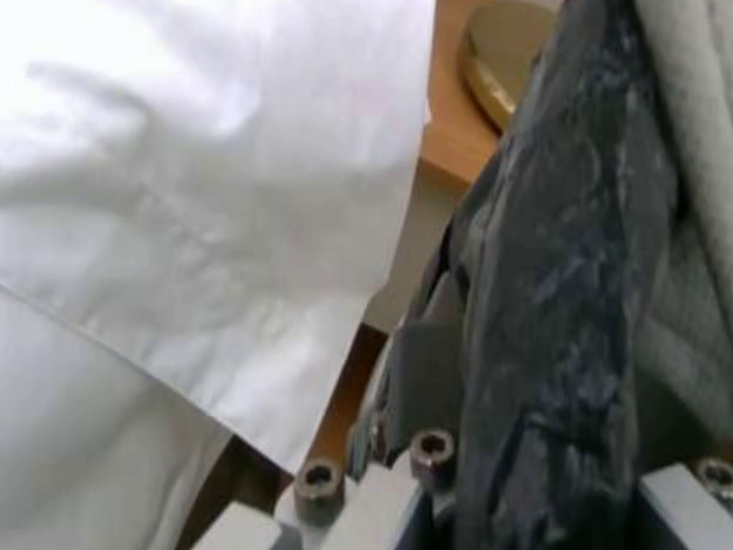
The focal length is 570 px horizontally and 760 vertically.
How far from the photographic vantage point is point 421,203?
1.572 feet

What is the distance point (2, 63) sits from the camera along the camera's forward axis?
0.684ft

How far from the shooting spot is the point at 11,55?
0.209 m

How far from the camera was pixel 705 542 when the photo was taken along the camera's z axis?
0.251 feet
